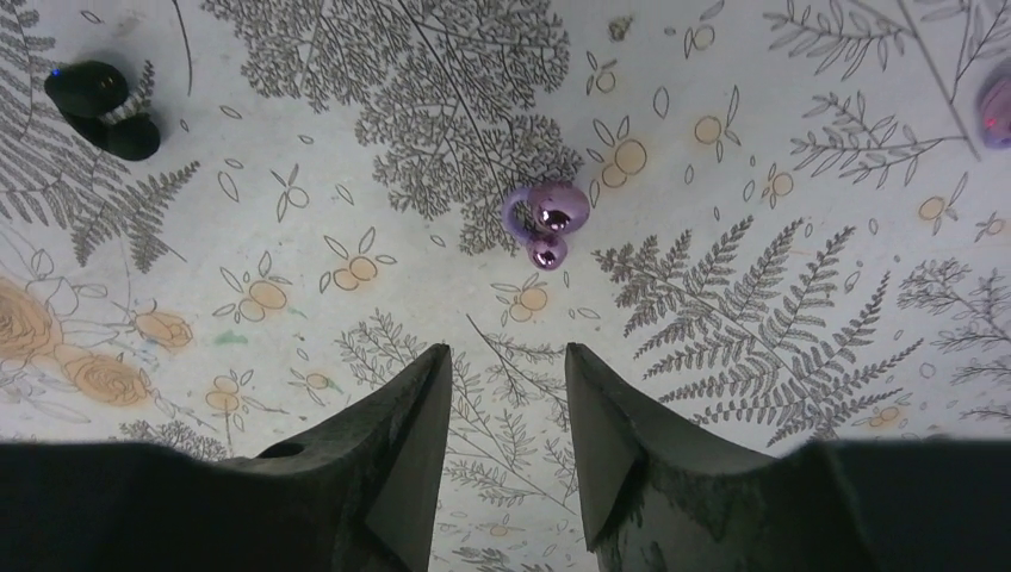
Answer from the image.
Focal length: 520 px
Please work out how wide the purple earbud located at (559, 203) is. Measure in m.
I'd estimate 0.022 metres.

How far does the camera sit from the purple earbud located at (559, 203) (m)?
Close to 0.157 metres.

